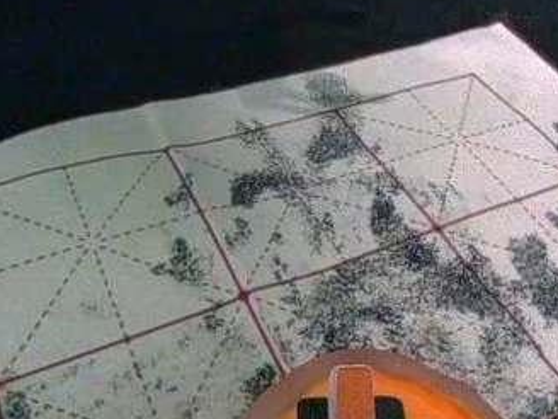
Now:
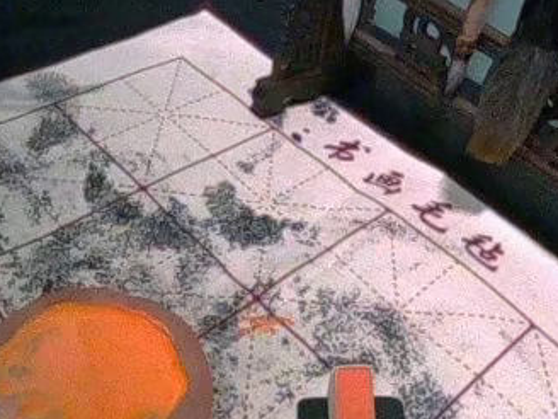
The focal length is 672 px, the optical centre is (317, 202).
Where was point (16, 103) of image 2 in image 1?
[294, 103]
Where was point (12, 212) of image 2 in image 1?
[291, 233]
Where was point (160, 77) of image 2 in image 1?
[451, 95]
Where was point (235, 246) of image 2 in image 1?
[552, 323]
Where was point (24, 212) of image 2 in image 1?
[303, 235]
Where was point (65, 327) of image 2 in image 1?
hidden
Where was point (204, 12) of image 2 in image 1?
[498, 25]
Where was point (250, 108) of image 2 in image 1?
out of view
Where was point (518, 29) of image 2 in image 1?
out of view
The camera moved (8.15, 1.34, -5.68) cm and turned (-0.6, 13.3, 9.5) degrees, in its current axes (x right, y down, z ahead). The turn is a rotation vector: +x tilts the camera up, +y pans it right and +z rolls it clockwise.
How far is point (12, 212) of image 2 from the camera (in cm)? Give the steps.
Match in image 1: (291, 233)
Lens distortion: small
With the camera's turn undone = (291, 233) rotated by (0.6, -13.3, -9.5) degrees = (136, 244)
Disparity in x = 136 − 12 = 124 px
Pixels from centre = 136 − 317 = -181 px
Depth = (focal length × move right − pixels from centre × move ahead) ÷ disparity = (672 × 8.15 − (-181) × (-5.68)) ÷ 124 = (5476.8 − 1028.08) ÷ 124 = 4448.72 ÷ 124 = 35.9 cm
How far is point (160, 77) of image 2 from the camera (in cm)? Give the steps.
Match in image 1: (451, 95)
Lens distortion: small
With the camera's turn undone = (451, 95) rotated by (0.6, -13.3, -9.5) degrees = (274, 82)
Disparity in x = 274 − 160 = 114 px
Pixels from centre = 274 − 317 = -43 px
Depth = (focal length × move right − pixels from centre × move ahead) ÷ disparity = (672 × 8.15 − (-43) × (-5.68)) ÷ 114 = (5476.8 − 244.24) ÷ 114 = 5232.56 ÷ 114 = 45.9 cm
